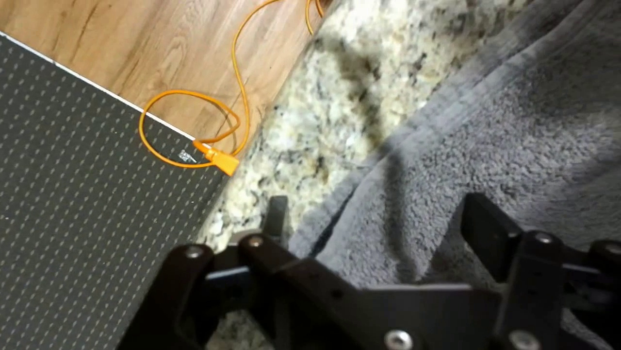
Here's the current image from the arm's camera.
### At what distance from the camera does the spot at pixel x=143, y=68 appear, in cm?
90.7 centimeters.

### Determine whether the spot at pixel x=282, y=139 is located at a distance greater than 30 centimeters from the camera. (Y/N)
N

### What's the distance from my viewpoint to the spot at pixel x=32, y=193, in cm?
That's 91.8 centimeters.

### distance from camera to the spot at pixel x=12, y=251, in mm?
933 millimeters, roughly.

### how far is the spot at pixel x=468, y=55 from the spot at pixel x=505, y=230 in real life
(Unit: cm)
Just about 8.2 centimeters.

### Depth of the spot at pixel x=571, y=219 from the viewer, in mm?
It's roughly 164 millimeters from the lens.

